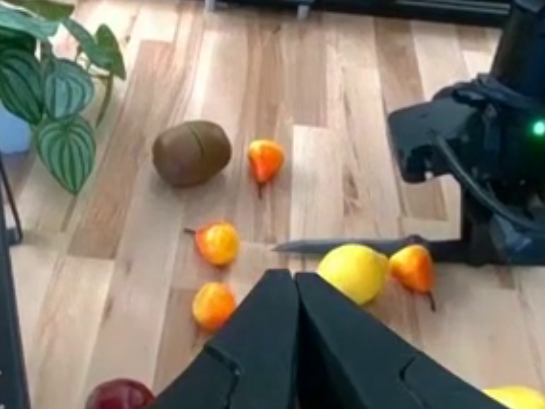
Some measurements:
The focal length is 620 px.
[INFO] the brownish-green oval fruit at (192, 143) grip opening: 6.4 centimeters
